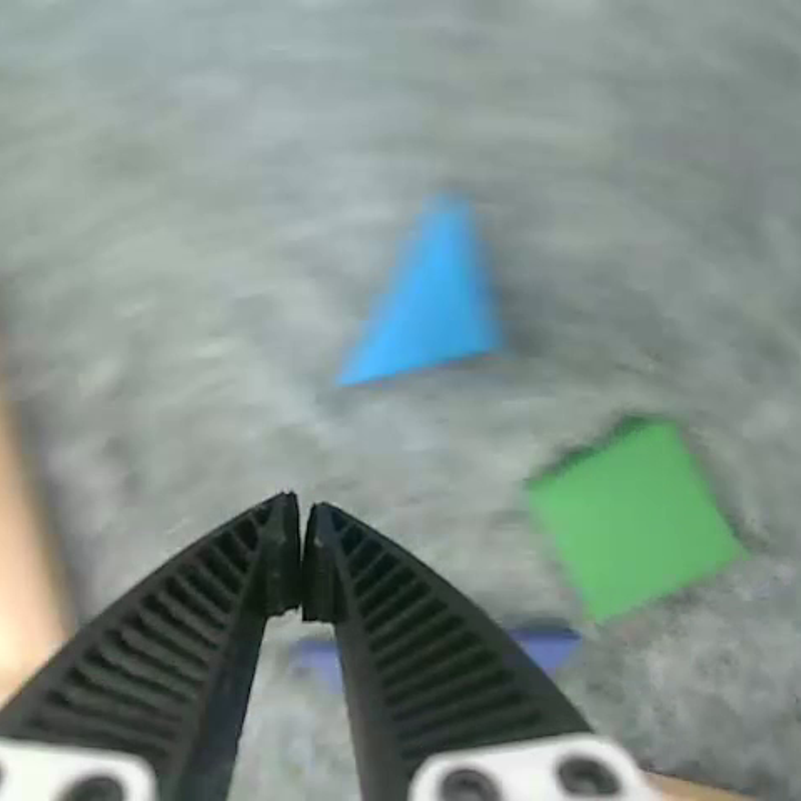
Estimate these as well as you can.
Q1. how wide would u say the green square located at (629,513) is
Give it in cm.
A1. 3.5 centimeters

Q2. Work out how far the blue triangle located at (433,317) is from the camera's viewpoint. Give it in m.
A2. 0.166 meters

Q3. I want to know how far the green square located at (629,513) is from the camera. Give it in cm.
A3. 17.0 centimeters

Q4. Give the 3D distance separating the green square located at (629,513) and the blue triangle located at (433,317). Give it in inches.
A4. 2.5 inches

